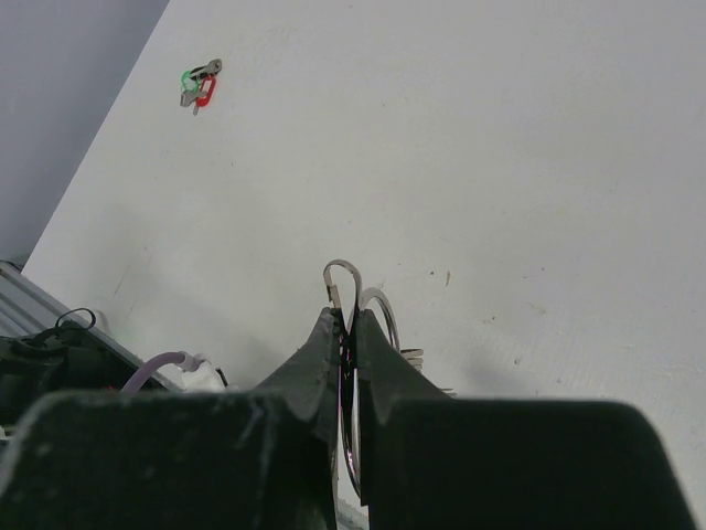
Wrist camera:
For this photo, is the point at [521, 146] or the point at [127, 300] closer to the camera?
Between the point at [521, 146] and the point at [127, 300], the one closer to the camera is the point at [521, 146].

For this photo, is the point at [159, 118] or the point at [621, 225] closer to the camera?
Between the point at [159, 118] and the point at [621, 225], the one closer to the camera is the point at [621, 225].

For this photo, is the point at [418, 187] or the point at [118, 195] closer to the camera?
Between the point at [418, 187] and the point at [118, 195], the one closer to the camera is the point at [418, 187].

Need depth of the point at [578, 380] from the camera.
From where the picture was taken, the point at [578, 380] is about 36 cm away.

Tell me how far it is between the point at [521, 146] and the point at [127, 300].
Straight-line distance, the point at [521, 146] to the point at [127, 300]: 51 cm.

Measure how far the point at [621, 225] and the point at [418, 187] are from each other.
The point at [621, 225] and the point at [418, 187] are 19 cm apart.

